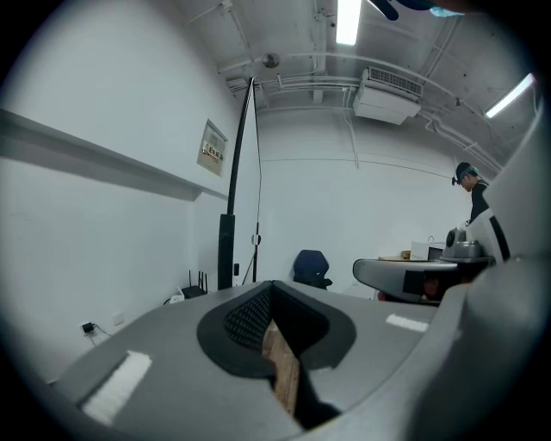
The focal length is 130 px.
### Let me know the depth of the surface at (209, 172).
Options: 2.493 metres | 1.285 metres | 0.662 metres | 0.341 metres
1.285 metres

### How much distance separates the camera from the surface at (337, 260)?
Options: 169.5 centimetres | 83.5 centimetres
169.5 centimetres

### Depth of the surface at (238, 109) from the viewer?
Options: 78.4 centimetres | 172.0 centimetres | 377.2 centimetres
172.0 centimetres

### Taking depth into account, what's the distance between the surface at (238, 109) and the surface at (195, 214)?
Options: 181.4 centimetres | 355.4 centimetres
181.4 centimetres

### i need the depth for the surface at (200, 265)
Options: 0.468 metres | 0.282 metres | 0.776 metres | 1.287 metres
1.287 metres

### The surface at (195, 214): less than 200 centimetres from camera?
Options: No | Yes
Yes

